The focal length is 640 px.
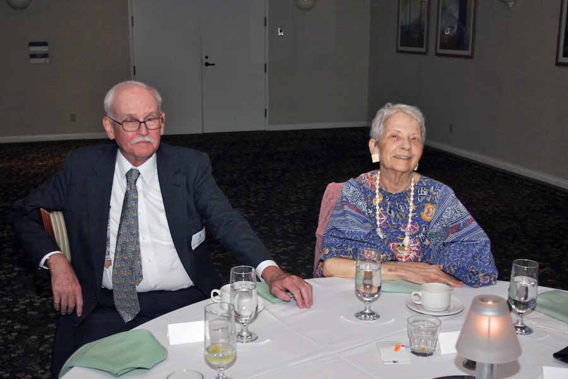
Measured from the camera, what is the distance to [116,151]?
2.50 metres

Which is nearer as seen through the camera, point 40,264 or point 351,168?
point 40,264

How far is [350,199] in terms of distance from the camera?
257 cm

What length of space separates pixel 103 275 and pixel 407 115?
1.34 metres

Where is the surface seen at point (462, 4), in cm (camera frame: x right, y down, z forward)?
(232, -239, 836)

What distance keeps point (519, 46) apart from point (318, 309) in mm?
6351

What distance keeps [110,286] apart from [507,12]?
655cm

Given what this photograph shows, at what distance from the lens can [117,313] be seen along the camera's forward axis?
7.75ft

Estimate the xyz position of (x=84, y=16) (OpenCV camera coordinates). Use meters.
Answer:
(-2.94, -2.55, 9.48)

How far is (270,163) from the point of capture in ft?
27.0

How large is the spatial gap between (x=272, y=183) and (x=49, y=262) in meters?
4.94

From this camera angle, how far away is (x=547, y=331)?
1.81 m

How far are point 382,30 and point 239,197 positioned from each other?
5382 millimetres

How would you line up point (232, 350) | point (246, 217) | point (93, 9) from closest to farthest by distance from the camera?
point (232, 350) → point (246, 217) → point (93, 9)

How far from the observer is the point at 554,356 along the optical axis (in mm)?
1646

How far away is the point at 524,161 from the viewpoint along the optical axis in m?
7.47

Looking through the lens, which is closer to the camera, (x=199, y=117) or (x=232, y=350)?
(x=232, y=350)

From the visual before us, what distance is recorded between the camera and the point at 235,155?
8734mm

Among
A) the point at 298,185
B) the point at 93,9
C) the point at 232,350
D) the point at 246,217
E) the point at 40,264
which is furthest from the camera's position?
the point at 93,9

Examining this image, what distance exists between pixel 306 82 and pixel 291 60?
1.53 ft

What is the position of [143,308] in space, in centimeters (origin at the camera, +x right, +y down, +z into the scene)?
(-52, 44, 238)

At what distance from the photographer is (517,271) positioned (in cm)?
183

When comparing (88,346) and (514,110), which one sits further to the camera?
(514,110)
